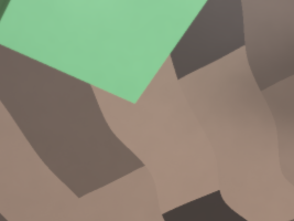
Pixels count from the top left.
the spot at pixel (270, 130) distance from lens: 19 centimetres
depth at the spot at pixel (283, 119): 19 centimetres
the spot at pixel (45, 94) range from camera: 17 centimetres
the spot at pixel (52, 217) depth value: 20 centimetres
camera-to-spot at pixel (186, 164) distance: 20 centimetres
